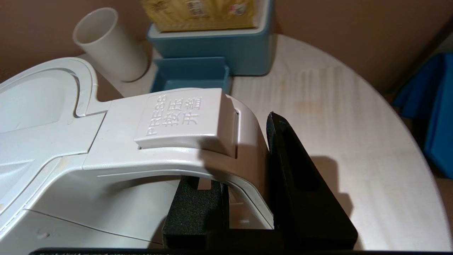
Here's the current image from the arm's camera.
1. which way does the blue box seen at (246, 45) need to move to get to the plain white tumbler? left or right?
left
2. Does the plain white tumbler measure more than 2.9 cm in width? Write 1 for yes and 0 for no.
1
